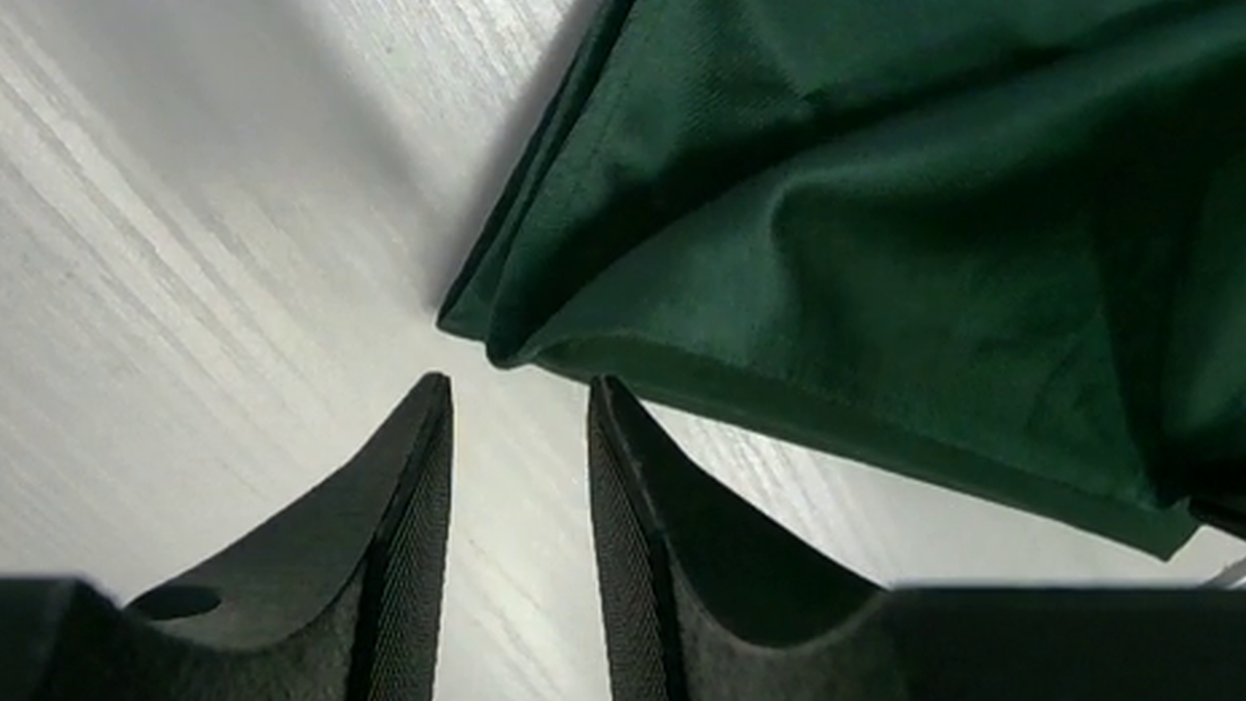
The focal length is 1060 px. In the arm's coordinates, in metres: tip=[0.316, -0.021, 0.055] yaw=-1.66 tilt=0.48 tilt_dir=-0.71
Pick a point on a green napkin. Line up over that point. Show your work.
Green napkin: at (962, 149)
Going straight down, the gripper lands at: (445, 261)
Offset right in the image: about 0.104 m
Offset up in the image: about 0.010 m
Image right, in the arm's axes = (cos(yaw), sin(yaw)) = (cos(-1.66), sin(-1.66)) = (-0.089, -0.996)
Image up, in the arm's axes = (-sin(yaw), cos(yaw)) = (0.996, -0.089)
Move = offset right * image right + offset up * image up = 0.104 * (-0.089, -0.996) + 0.010 * (0.996, -0.089) = (0.001, -0.104) m
Target = tip + move = (0.316, -0.021) + (0.001, -0.104) = (0.317, -0.125) m
Distance to move = sqrt(0.001^2 + (-0.104)^2) = 0.104 m
Already lined up (within 0.02 m)? 0.104 >= 0.02, so no
